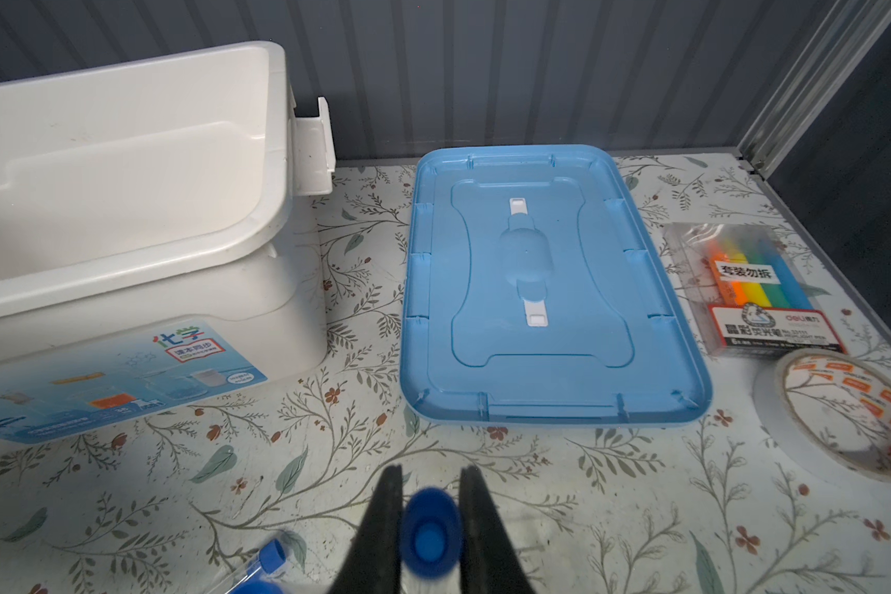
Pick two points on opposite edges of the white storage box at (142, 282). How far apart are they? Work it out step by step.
Actual size: about 26.2 cm
Opposite edges: (107, 67), (163, 408)
Size in the image = sqrt((163 - 107)^2 + (408 - 67)^2) = 346 px
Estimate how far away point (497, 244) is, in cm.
37.6
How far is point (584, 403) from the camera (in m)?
0.274
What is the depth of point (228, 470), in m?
0.266
